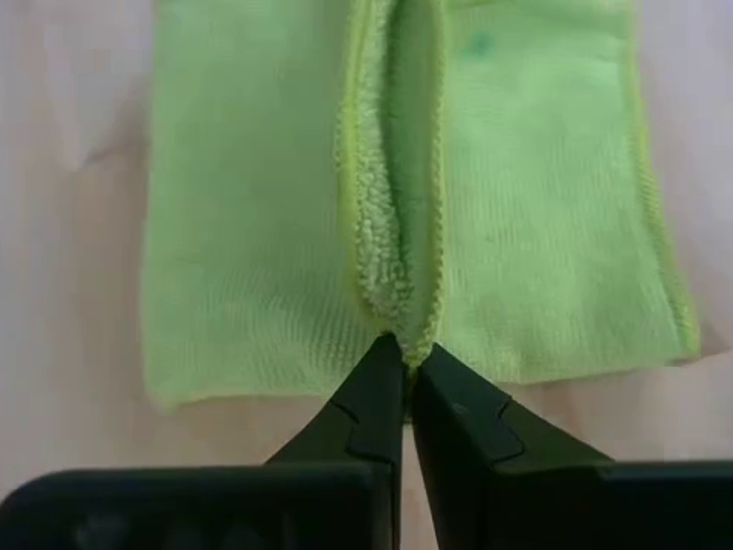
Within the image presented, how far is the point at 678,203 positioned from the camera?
0.529ft

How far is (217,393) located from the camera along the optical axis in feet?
0.50

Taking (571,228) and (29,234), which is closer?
(571,228)

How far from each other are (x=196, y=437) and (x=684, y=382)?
156mm

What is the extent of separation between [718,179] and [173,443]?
0.656 ft

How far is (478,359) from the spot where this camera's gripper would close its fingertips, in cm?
4.9

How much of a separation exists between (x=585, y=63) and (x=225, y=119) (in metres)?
0.13

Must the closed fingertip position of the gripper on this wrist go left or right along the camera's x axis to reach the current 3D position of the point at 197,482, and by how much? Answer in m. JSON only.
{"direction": "left", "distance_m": 0.023}

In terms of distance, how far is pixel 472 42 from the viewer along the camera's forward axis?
171mm

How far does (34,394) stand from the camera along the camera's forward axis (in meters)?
0.17

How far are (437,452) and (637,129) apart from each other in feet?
0.46

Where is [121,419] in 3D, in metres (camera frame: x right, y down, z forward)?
(-0.084, 0.049, 0.169)

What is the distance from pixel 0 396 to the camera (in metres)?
0.18

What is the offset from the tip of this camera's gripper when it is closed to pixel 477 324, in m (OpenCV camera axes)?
(0.023, -0.003, 0.044)

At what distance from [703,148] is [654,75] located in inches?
1.20

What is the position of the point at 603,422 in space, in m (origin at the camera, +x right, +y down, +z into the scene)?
(0.073, 0.045, 0.152)

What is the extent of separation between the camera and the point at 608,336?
0.497 feet

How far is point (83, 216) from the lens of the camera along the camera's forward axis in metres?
0.18

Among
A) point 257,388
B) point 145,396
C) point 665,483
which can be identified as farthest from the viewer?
point 145,396

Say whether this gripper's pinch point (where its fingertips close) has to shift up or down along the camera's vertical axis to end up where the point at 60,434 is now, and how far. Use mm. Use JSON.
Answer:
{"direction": "down", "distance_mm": 37}

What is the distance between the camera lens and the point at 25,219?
0.618 feet

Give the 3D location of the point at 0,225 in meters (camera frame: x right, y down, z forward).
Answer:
(-0.140, -0.019, 0.189)

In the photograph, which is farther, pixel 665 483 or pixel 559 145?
pixel 559 145

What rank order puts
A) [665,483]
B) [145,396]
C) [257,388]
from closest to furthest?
[665,483] → [257,388] → [145,396]

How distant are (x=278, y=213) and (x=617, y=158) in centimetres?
11.4

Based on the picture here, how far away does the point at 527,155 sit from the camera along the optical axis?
0.541 ft
